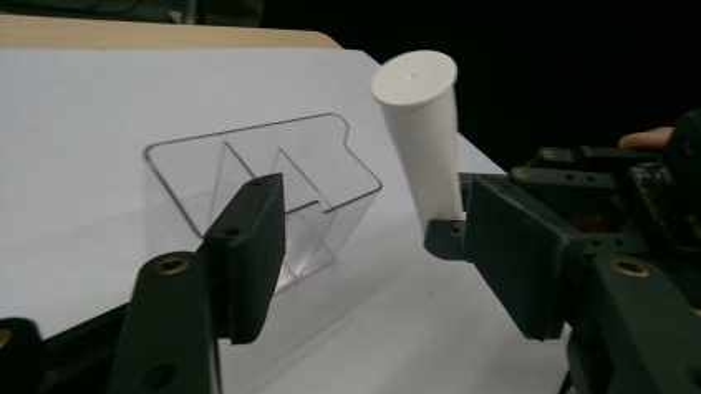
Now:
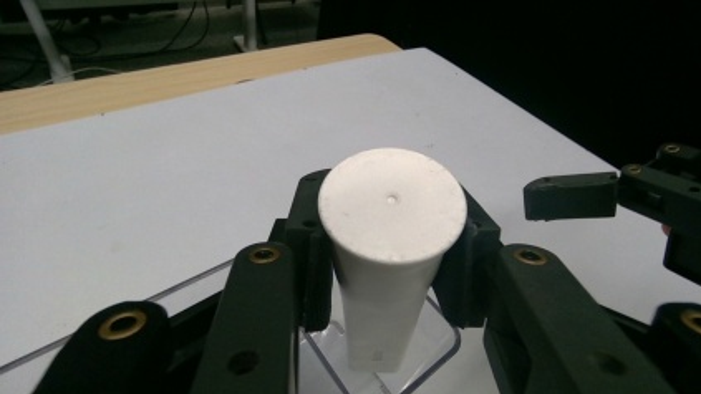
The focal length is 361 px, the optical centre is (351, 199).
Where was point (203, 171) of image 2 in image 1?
[194, 107]
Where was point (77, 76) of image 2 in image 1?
out of view
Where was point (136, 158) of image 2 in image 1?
[139, 88]
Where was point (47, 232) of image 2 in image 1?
[75, 129]
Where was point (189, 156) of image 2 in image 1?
[182, 95]
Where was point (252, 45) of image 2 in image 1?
[190, 23]
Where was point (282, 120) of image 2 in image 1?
[253, 82]
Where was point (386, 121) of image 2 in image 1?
[332, 97]
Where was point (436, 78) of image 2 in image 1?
[370, 74]
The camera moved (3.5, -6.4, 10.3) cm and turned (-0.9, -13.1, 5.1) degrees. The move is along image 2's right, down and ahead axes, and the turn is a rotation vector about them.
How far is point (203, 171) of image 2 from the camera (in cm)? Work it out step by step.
Same point in image 1: (194, 107)
Lens distortion: small
With the camera's turn undone = (194, 107) rotated by (0.9, 13.1, -5.1) degrees = (277, 117)
Parallax in x = 277 - 203 = 74 px
Pixels from centre = 277 - 351 = -74 px
Depth = (focal length * move right - pixels from centre * move ahead) / parallax = (361 * 3.5 - (-74) * 10.3) / 74 = (1263.5 - (-762.2)) / 74 = 2025.7 / 74 = 27.4 cm
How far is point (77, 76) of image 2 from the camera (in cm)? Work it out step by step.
Same point in image 1: out of view, so can't triangulate
Depth by eye ≈ 132.6 cm
